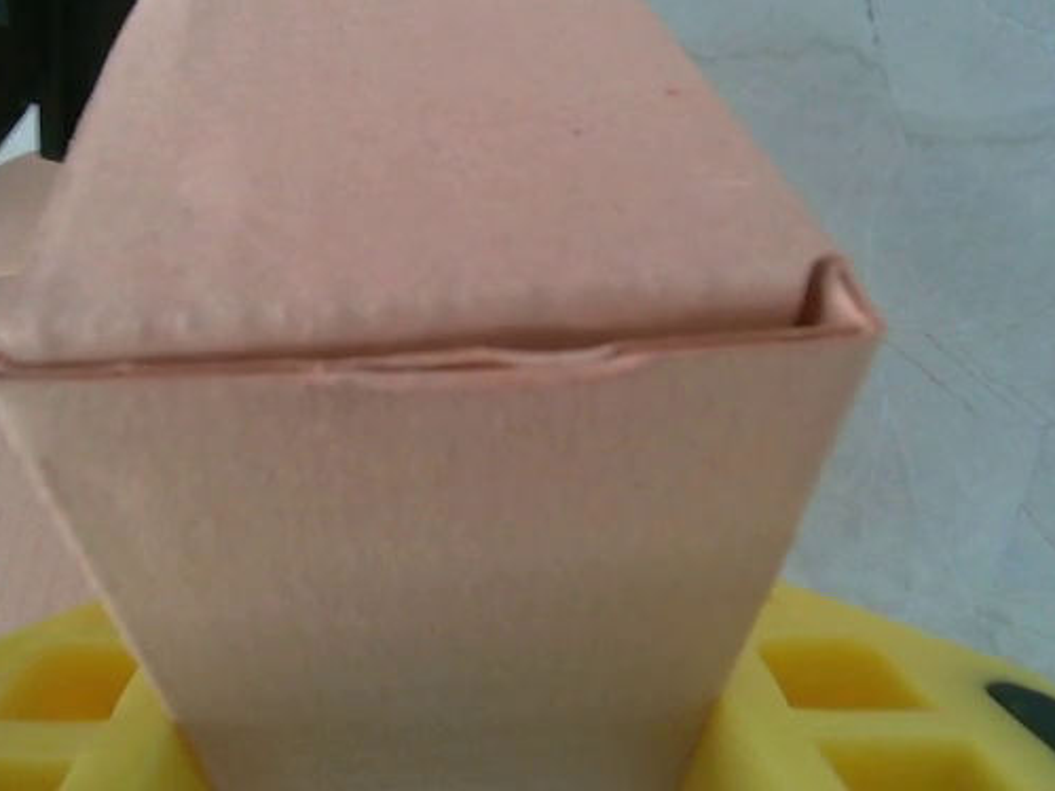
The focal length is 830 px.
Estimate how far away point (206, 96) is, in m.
0.058
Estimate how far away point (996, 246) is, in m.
0.185
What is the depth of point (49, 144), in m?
0.163
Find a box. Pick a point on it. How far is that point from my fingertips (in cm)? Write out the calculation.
Where the fingertips would meet: pixel (451, 599), depth ≈ 9.3 cm
Box: pixel (406, 411), depth ≈ 4.5 cm
Ahead = object depth − fingertip depth = 4.5 − 9.3 = -4.8 cm
Right of the fingertips ≈ -0.3 cm
Down from the fingertips ≈ -2.8 cm
Total distance = √(ahead² + right² + down²) = √((-4.8)² + (-0.3)² + (-2.8)²) = 5.6 cm
